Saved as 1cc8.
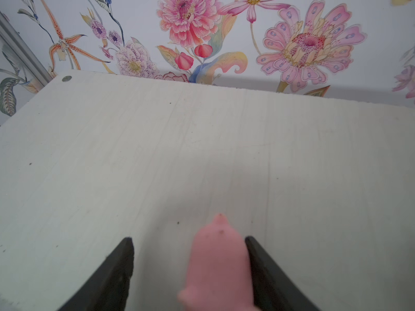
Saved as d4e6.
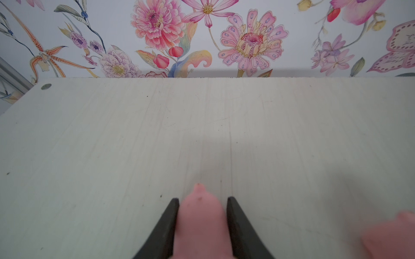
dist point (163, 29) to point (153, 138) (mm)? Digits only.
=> 297
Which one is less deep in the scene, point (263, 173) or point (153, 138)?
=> point (263, 173)
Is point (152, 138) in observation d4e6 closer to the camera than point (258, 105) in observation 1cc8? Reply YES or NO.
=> YES.
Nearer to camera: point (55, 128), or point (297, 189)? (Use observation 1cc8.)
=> point (297, 189)
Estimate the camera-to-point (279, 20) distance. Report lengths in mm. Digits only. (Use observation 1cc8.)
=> 294
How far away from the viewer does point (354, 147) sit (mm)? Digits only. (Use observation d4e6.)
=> 118
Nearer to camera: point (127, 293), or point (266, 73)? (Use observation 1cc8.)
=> point (127, 293)
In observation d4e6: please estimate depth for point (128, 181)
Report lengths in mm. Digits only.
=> 115
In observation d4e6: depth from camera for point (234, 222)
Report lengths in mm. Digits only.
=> 75
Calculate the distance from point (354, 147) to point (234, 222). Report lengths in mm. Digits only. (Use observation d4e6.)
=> 119
